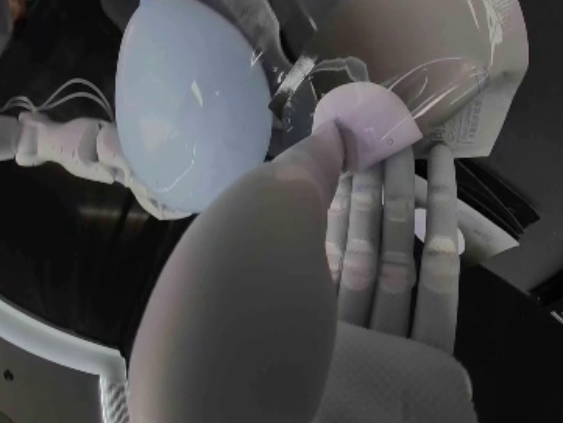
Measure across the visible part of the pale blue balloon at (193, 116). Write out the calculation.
Physical span ≈ 17.3 cm
Edge pixels: (193, 0), (193, 211)
Apparent span = 211 - 0 = 211 px
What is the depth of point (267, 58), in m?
0.207
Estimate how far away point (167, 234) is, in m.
1.368
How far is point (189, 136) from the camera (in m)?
0.165
